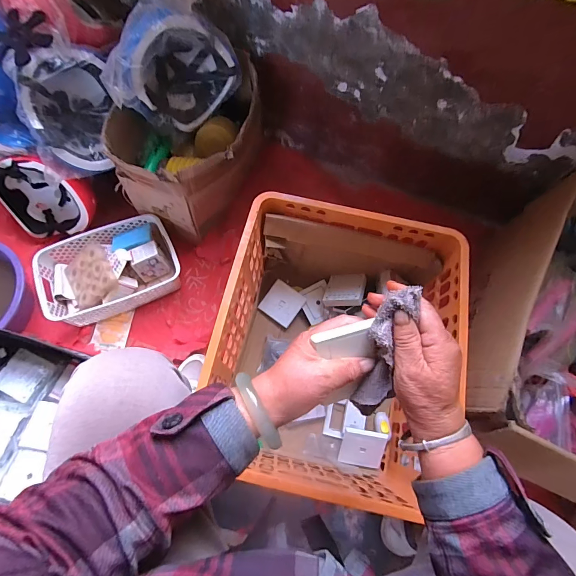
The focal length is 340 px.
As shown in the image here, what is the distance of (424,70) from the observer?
2.269 ft

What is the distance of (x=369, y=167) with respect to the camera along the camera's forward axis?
970 mm

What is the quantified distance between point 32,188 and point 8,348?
411mm

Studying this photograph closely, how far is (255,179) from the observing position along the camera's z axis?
99.2 cm

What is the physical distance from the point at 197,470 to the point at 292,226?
0.483m

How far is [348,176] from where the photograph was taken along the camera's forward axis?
3.278ft

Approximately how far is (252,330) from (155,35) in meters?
0.602

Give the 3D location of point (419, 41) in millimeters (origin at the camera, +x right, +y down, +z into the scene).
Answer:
(249, -466, 650)

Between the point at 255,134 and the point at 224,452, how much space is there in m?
0.843

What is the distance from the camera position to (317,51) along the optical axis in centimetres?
73.8

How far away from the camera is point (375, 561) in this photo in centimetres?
69.3

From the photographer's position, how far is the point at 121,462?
0.274 metres

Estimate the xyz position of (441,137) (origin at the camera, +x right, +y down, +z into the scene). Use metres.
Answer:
(0.363, -0.356, 0.812)

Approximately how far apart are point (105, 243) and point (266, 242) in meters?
0.415

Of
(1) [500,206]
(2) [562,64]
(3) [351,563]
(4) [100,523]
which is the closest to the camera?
(4) [100,523]

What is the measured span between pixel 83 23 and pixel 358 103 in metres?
0.598

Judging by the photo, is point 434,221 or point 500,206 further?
point 434,221

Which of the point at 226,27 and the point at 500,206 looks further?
the point at 500,206

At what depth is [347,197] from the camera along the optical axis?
3.372 ft

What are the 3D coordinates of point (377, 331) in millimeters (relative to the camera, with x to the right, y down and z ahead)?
(79, 39, 305)

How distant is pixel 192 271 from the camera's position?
882 millimetres

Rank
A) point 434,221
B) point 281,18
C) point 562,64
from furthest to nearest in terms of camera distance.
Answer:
point 434,221, point 281,18, point 562,64

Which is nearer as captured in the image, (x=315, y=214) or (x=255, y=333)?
(x=315, y=214)
